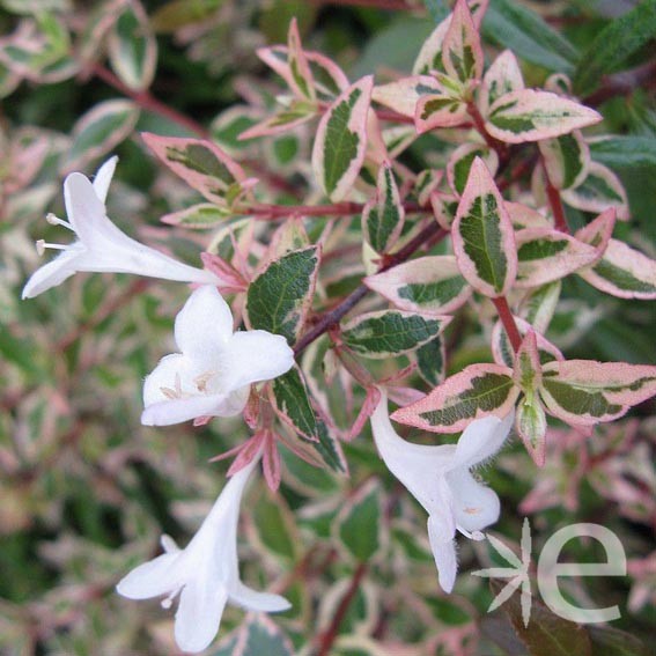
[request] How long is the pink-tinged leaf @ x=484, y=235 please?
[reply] 0.6 inches.
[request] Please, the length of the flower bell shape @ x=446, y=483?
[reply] 0.8 inches.
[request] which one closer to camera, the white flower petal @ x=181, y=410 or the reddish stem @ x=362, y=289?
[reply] The white flower petal.
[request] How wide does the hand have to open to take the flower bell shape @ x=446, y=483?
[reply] 0.5 inches.
